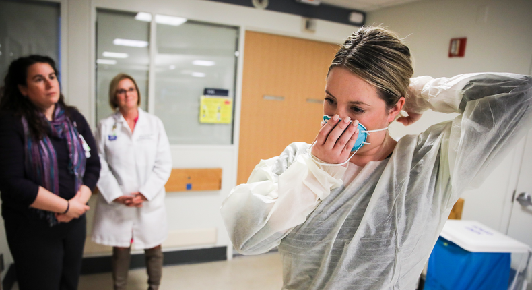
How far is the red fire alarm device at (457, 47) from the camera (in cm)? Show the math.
Endpoints: (457, 37), (457, 57)
Physical size ≈ 15.4 cm
Size in the image = 57 - 37 = 20 px
Focal length ≈ 310 px
Depth = focal length · physical size / size in the image = 310 · 15.4 / 20 = 238.7 cm
